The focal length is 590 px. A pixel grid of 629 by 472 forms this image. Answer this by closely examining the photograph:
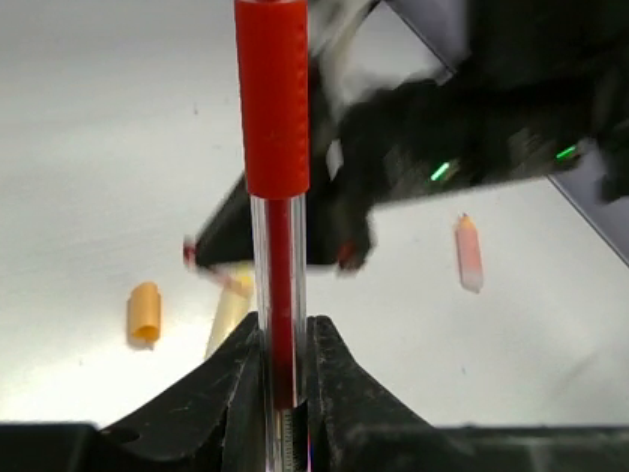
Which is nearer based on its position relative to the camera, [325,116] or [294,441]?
[294,441]

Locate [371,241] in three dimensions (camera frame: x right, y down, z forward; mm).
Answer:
(28, 3, 293)

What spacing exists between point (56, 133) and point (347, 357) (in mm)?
485

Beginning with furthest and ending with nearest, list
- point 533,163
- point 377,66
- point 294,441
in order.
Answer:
1. point 377,66
2. point 533,163
3. point 294,441

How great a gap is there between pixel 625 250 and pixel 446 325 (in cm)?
40.7

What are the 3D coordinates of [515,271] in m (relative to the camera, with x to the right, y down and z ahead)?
(0.229, 0.041, 0.668)

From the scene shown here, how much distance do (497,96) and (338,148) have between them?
0.240 feet

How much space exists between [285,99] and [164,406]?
48 millimetres

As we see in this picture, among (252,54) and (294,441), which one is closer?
(252,54)

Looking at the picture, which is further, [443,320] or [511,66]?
[443,320]

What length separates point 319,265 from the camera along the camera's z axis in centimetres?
30.9

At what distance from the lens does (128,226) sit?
0.49m

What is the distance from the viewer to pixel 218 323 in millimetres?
462

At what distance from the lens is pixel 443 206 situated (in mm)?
686

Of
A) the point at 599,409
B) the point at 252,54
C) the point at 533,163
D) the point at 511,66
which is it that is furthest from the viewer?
the point at 599,409

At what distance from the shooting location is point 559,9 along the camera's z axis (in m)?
0.22

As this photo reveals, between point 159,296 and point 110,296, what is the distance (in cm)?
3.8

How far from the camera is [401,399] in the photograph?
496mm

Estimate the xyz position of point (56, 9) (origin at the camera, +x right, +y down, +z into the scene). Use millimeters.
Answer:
(-271, -237, 620)

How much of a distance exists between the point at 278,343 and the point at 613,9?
7.50 inches

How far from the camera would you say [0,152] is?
19.00 inches

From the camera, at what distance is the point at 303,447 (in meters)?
0.13

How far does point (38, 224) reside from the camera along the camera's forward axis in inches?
17.92
